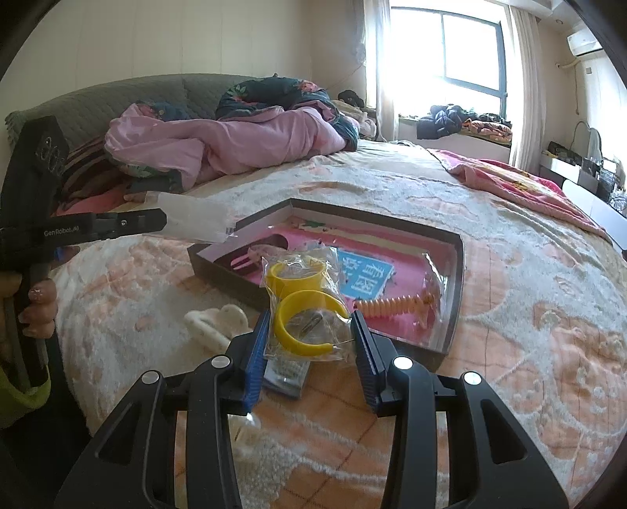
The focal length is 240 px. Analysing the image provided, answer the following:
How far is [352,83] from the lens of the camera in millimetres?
2254

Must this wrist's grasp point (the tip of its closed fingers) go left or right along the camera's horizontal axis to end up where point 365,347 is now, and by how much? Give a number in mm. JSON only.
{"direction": "right", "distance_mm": 21}

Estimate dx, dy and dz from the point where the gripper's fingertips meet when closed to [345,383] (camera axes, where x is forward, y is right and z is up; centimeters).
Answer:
(3.6, 2.5, -6.0)

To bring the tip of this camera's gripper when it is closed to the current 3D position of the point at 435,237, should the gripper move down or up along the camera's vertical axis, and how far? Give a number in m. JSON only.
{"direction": "up", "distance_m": 0.065}

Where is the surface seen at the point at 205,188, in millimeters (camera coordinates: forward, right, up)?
(637, -308, 201)

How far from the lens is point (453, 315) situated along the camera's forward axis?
7.06 inches

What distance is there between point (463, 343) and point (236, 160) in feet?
2.601

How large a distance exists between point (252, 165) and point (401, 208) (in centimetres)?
54.3

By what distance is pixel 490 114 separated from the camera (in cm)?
192.2

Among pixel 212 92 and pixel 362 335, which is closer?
pixel 362 335

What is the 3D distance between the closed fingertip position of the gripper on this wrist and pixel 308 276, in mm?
26

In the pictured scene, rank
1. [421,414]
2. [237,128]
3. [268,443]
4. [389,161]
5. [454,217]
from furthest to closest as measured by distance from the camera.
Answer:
[389,161]
[237,128]
[454,217]
[268,443]
[421,414]

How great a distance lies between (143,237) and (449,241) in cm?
53.6

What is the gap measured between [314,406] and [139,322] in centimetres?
20.7

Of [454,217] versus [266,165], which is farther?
[266,165]

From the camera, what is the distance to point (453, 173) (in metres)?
0.750

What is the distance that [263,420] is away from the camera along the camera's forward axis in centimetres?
13.7

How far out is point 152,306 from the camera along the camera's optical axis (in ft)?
0.766

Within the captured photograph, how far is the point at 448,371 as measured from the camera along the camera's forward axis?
0.161 metres

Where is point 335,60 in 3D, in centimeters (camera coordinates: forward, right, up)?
(218.5, 30.0, 239.1)

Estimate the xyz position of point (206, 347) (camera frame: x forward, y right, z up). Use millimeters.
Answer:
(190, -93, -80)

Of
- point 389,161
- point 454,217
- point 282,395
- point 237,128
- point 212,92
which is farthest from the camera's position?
point 212,92

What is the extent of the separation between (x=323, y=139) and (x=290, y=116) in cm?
17.7

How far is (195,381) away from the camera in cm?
6.4

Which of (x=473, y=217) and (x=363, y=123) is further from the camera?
(x=363, y=123)

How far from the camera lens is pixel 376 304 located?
0.219 metres

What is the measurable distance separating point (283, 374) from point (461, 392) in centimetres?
12.3
